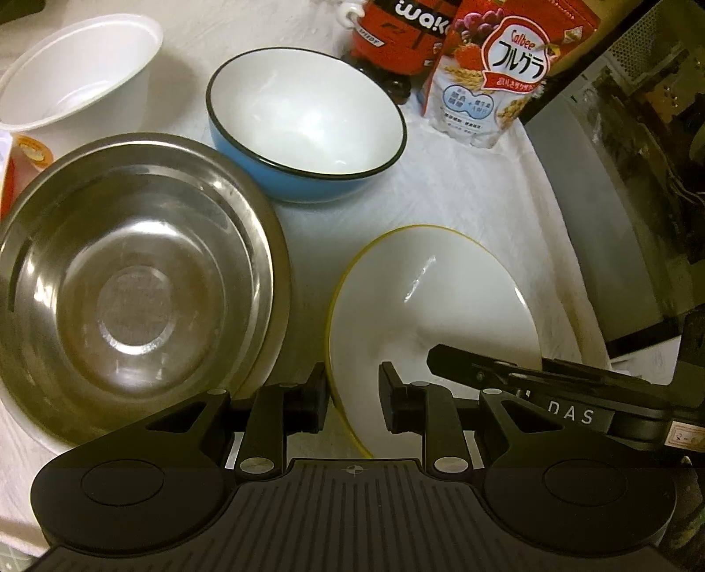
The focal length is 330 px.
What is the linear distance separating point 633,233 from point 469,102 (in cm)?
23.0

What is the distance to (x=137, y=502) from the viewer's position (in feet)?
0.14

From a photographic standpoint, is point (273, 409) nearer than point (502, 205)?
Yes

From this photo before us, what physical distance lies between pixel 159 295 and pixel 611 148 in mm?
479

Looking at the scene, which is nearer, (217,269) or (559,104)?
(217,269)

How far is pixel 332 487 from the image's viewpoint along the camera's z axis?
2.14 inches

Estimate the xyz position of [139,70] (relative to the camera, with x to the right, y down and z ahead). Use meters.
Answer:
(-0.134, -0.136, 0.139)

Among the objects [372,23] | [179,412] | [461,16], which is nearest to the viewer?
[179,412]

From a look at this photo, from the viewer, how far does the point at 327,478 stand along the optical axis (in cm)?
5.7

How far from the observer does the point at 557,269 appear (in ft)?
1.08

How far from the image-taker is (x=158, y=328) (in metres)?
0.17

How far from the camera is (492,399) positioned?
0.281 feet

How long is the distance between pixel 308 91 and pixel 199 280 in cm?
17.0

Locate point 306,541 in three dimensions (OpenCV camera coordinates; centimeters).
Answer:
(-0.8, 4.0, 4.1)

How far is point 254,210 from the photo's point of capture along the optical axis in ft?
0.55

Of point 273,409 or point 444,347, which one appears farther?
point 444,347

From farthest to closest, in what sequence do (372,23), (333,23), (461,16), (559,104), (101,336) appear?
1. (559,104)
2. (333,23)
3. (372,23)
4. (461,16)
5. (101,336)

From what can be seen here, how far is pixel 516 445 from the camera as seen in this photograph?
2.43 inches

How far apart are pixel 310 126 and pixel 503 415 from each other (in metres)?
0.26

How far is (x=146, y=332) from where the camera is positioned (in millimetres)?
167

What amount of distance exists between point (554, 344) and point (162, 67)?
1.610 ft

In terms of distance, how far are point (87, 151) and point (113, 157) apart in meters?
0.02

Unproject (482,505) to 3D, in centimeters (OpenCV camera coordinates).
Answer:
(2.3, 3.9, 4.7)
